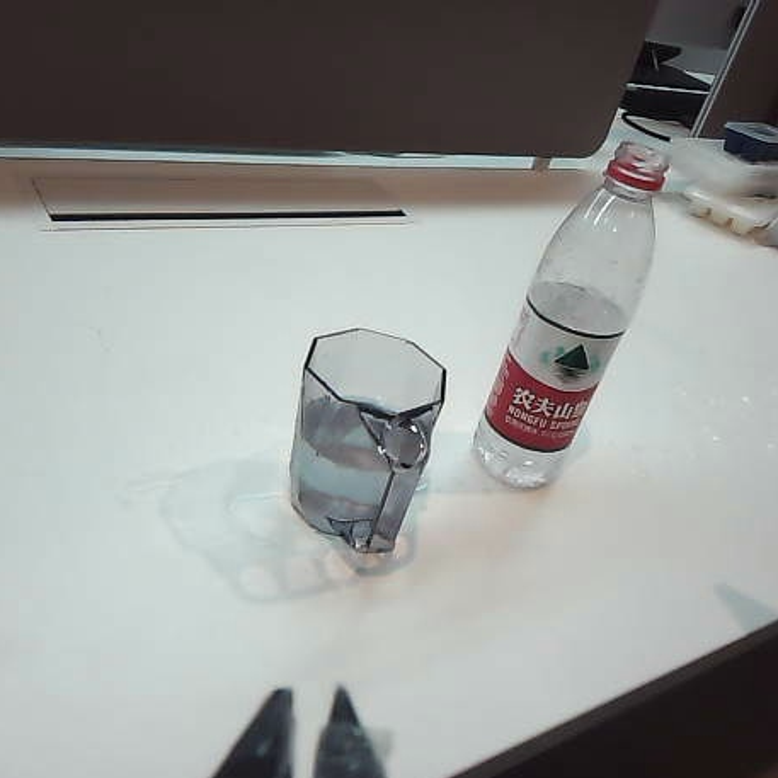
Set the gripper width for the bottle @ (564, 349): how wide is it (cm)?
6.1cm
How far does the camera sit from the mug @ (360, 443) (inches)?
15.9in
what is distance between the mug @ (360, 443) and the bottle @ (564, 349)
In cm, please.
14.5cm
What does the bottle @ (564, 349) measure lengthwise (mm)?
222mm
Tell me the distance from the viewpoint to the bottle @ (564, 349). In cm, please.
46.3cm
